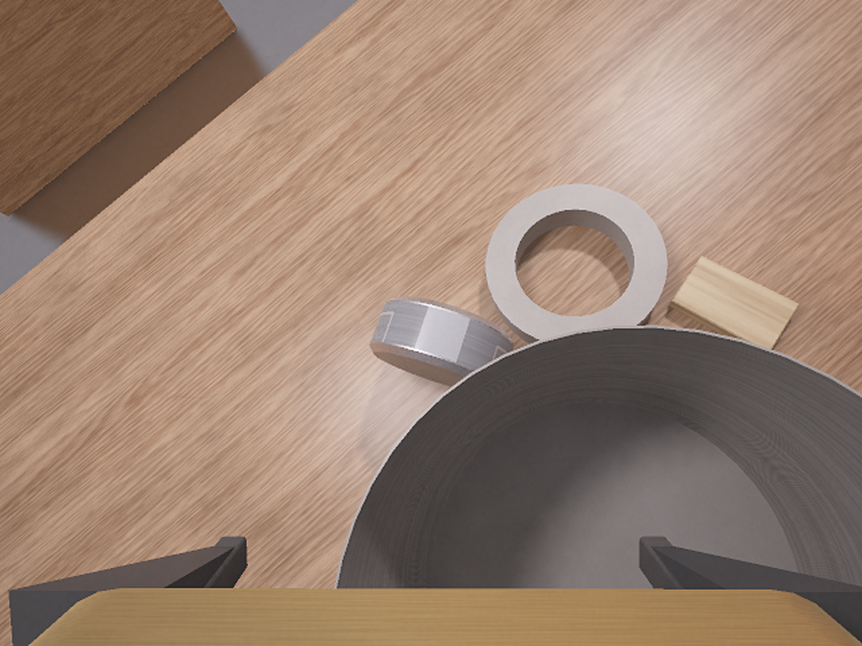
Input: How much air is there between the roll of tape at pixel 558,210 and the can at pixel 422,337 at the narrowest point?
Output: about 1.3 cm
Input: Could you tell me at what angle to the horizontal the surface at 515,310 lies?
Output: about 0°
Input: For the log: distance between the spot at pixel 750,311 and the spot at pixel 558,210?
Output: about 13.5 cm
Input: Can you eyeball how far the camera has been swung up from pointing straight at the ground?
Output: about 21°
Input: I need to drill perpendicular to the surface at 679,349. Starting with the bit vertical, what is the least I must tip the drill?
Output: about 89°
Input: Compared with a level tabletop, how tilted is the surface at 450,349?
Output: about 22°
